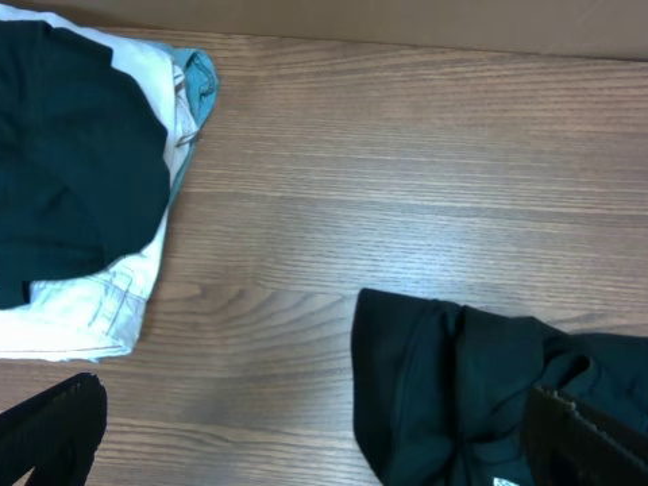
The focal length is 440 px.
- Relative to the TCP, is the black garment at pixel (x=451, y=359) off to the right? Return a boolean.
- true
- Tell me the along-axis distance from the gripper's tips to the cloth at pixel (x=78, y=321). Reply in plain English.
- The approach depth from the fingertips to the cloth at pixel (x=78, y=321) is about 18.3cm.
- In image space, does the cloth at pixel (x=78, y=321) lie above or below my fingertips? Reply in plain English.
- The cloth at pixel (x=78, y=321) appears above the fingertips in the photo.
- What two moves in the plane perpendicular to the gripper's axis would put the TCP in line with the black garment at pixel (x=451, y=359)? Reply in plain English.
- The alignment correction needed for the black garment at pixel (x=451, y=359) in gripper coordinates is 11.2cm to the right and 17.2cm down.
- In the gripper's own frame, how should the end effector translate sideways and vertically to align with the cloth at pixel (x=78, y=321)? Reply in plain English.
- The alignment correction needed for the cloth at pixel (x=78, y=321) in the gripper's frame is 16.8cm to the left and 11.4cm down.
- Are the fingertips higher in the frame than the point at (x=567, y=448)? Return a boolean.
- True.
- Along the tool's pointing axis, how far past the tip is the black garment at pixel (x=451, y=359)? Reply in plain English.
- Projected onto the approach axis, the distance from the fingertips to the black garment at pixel (x=451, y=359) comes to 21.1cm.
